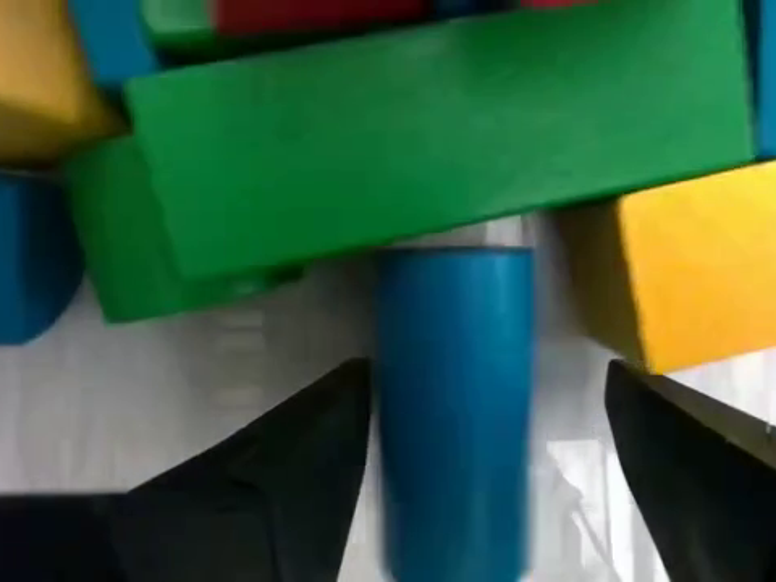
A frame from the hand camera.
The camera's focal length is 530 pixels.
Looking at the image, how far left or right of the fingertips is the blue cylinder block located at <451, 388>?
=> Left by 0.9 cm.
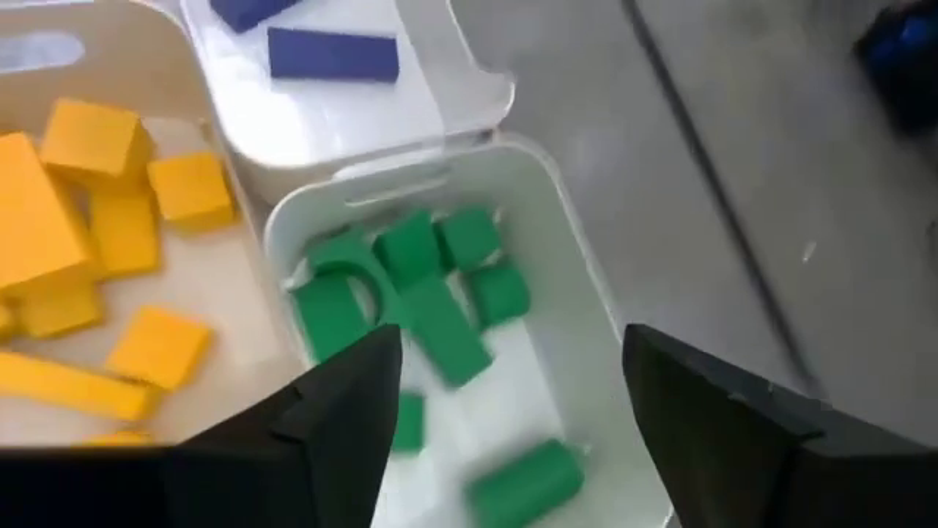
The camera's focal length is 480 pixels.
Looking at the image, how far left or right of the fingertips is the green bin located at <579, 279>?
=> Right by 4.4 cm.
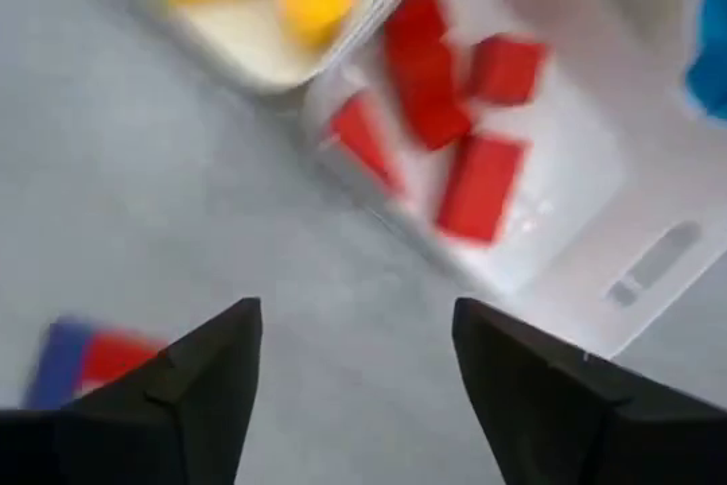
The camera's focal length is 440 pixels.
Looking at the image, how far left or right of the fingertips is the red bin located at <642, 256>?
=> Right by 16.4 cm.
